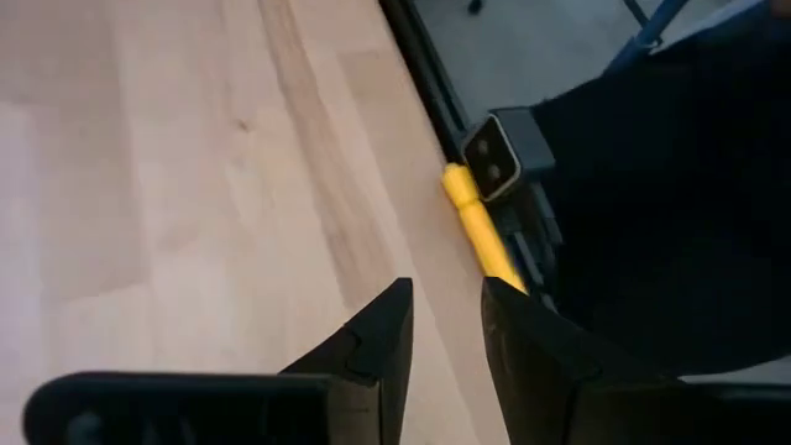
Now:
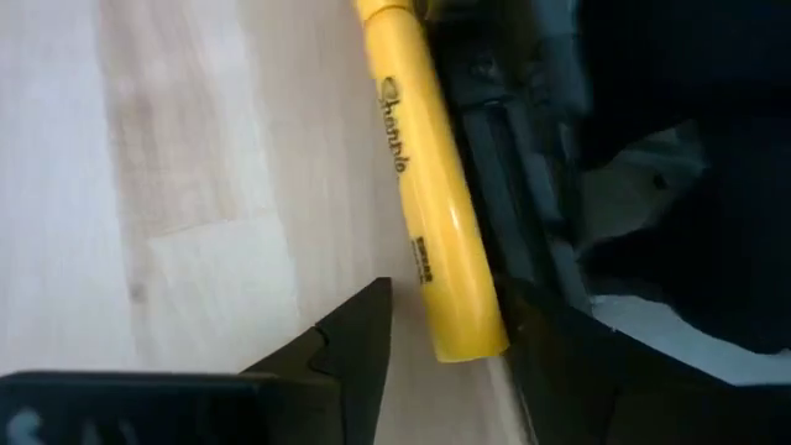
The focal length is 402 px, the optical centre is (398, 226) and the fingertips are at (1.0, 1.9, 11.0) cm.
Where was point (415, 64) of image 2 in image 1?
[485, 221]
